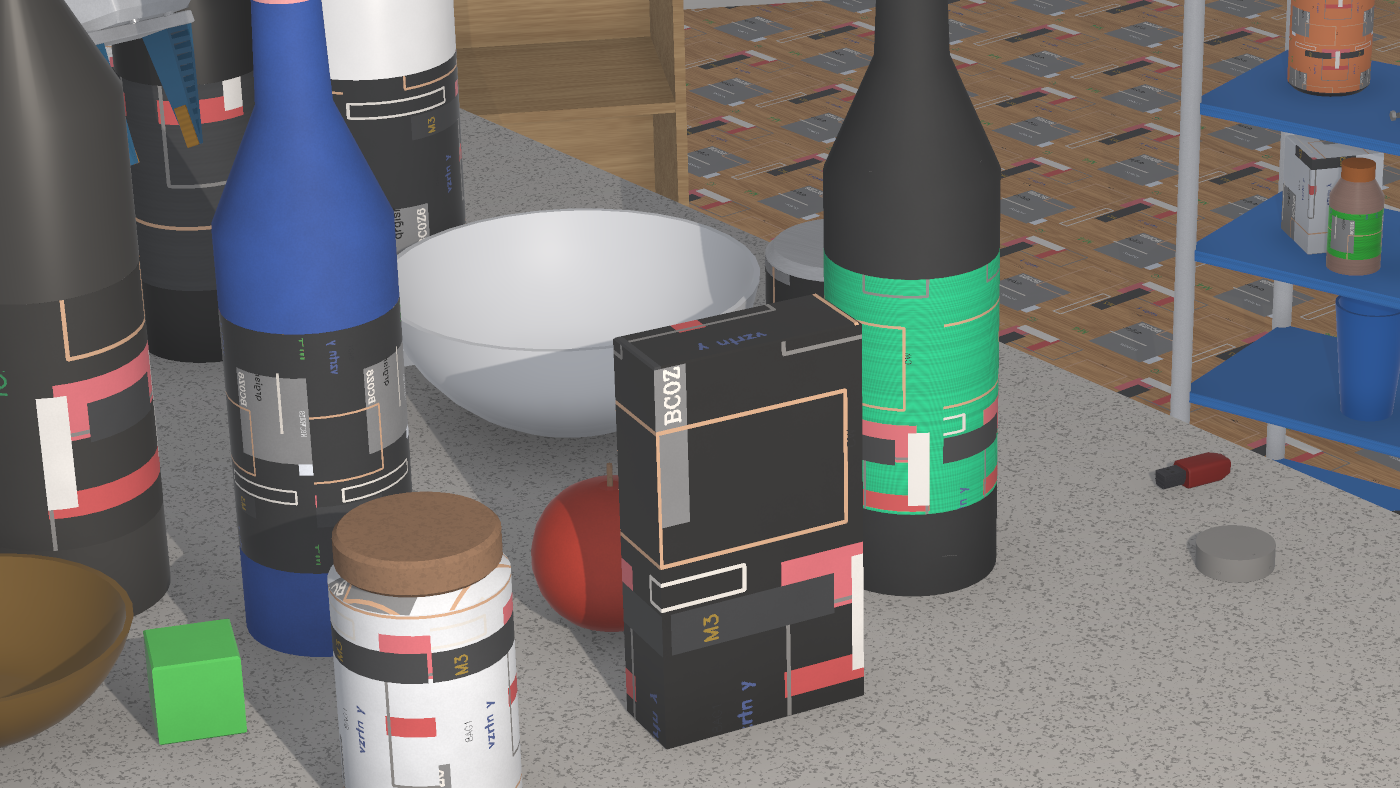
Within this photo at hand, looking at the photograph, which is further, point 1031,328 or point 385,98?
point 1031,328

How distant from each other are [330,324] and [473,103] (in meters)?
2.084

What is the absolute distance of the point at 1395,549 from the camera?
1527 mm

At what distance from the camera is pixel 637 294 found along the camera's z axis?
1.746m

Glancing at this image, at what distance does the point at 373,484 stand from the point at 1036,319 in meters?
2.352

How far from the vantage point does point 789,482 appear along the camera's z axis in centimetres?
135.8

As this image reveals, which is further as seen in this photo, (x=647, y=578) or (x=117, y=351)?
(x=117, y=351)

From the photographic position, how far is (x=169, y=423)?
1.686 meters

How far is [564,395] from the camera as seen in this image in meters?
1.602

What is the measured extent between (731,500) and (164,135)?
0.486 m

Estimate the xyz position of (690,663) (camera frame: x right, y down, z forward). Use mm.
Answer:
(-4, 108, 1367)

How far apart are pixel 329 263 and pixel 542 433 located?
0.277 meters

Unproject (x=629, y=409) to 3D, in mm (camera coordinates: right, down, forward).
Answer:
(-28, 6, 1339)

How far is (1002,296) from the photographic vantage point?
379.2 centimetres

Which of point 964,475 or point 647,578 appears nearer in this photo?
point 647,578

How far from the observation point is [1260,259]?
10.122 feet

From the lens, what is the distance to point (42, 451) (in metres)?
1.449
